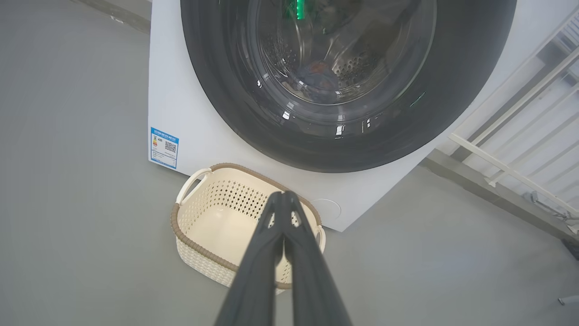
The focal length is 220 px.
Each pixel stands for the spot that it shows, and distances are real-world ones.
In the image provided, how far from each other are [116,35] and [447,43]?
1058mm

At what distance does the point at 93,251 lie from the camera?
383 mm

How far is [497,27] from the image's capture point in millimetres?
270

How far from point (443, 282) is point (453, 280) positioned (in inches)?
2.33

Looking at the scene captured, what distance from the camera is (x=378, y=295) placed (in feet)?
1.829

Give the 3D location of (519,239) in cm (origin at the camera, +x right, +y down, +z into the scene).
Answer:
(126.3, 44.2, 113.6)

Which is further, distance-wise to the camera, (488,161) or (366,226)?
(488,161)

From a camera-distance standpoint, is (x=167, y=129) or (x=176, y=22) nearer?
(x=176, y=22)

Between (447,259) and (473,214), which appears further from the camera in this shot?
(473,214)

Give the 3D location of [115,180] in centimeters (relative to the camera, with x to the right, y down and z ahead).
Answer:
(-40.6, 5.0, 49.5)

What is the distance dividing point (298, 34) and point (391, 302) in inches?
26.46

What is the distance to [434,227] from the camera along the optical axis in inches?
35.76

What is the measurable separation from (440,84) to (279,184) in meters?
0.358

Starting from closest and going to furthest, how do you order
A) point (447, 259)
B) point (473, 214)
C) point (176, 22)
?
point (176, 22)
point (447, 259)
point (473, 214)

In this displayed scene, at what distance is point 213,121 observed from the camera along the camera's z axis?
17.78 inches

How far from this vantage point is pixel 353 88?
0.420 meters

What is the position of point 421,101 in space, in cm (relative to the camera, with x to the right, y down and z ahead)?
(21.3, -9.3, 34.8)

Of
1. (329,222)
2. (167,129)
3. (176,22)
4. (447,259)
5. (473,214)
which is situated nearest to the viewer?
(176,22)

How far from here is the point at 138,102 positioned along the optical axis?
0.671 m

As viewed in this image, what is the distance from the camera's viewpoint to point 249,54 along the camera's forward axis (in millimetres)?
374

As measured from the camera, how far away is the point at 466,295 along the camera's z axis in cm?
69.3

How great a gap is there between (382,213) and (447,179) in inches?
30.90

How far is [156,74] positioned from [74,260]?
36.2 cm
